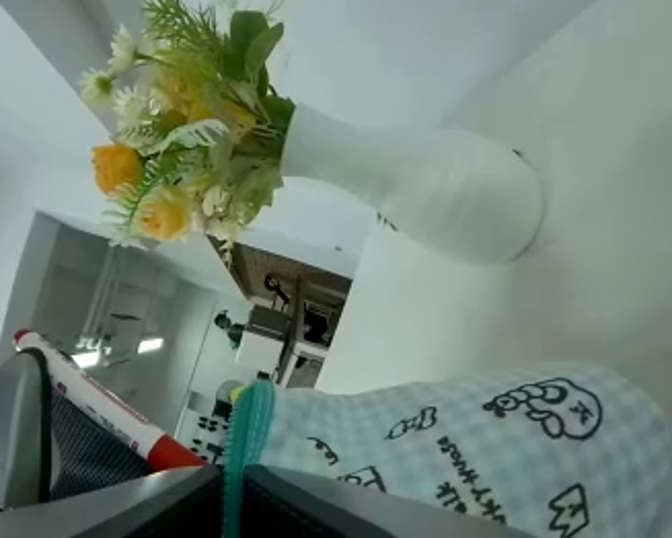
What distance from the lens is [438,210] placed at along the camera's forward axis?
228 mm

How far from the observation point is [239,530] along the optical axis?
0.081 metres

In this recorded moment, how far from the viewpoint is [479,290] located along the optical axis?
0.966 feet

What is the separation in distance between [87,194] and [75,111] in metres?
0.582

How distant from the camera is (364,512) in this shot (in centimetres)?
7.1

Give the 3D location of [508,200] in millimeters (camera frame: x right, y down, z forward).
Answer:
(124, -50, 224)

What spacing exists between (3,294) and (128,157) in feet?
5.165

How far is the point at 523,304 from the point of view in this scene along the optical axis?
23.6cm

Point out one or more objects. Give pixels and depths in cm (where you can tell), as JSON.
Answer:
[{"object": "white vase", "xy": [430, 194], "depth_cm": 22.4}, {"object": "pouch", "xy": [494, 450]}]

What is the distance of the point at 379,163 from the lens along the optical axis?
0.728 ft

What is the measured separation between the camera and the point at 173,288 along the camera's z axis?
3946 mm

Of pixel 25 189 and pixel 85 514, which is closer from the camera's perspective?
pixel 85 514

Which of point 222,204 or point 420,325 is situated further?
point 420,325

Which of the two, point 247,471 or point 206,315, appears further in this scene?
point 206,315

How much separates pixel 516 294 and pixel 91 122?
2.985 ft

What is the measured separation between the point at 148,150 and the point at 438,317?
31.6cm

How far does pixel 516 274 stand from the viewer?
25.3 cm

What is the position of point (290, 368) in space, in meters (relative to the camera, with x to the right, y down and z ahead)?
(-0.244, 0.574, 1.721)
